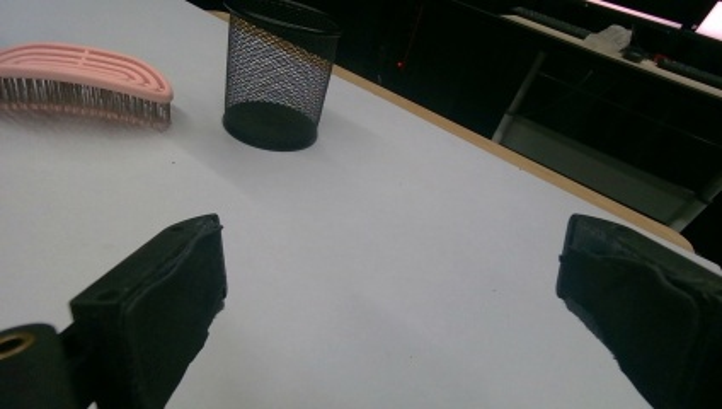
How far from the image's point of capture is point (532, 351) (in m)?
0.21

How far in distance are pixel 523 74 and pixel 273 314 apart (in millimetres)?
1629

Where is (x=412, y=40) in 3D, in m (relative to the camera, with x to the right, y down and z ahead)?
(0.279, -0.867, 1.950)

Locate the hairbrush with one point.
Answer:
[84, 77]

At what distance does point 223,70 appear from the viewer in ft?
1.35

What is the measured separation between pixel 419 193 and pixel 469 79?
1.53 m

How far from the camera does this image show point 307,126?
0.31 meters

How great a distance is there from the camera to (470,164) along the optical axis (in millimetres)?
385

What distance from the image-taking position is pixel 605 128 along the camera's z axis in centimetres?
151.3

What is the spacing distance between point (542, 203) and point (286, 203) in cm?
25.0

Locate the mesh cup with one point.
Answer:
(278,77)

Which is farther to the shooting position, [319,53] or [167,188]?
[319,53]

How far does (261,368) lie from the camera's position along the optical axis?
15.9cm

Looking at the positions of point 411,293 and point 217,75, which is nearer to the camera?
point 411,293

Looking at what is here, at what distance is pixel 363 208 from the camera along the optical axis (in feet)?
0.89

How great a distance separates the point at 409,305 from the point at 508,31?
1.03 metres

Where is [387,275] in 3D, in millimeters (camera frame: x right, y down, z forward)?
(16, 43, 224)

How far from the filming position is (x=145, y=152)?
258mm

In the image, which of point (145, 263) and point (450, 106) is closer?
point (145, 263)
